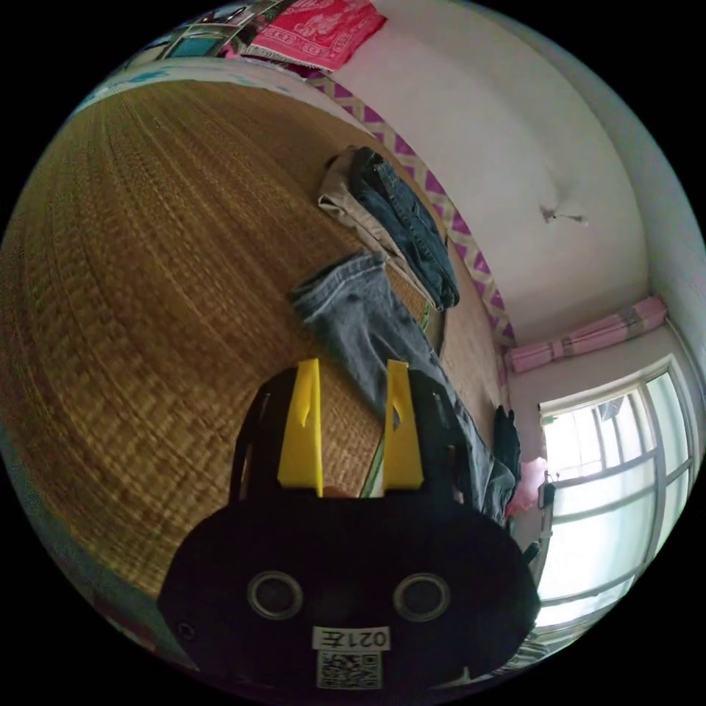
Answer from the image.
Estimate the real-world distance between the spot at pixel <426, 179> and the spot at pixel <284, 226>. [cm]
170.6

Estimate the camera's range to the spot at pixel <284, 226>. [cm]
21.6

How far away does the spot at pixel <180, 379> sit from the point where this was shot? [cm]
11.3

Judge whether the spot at pixel <426, 179> lies more than 50 centimeters away from the camera.
yes

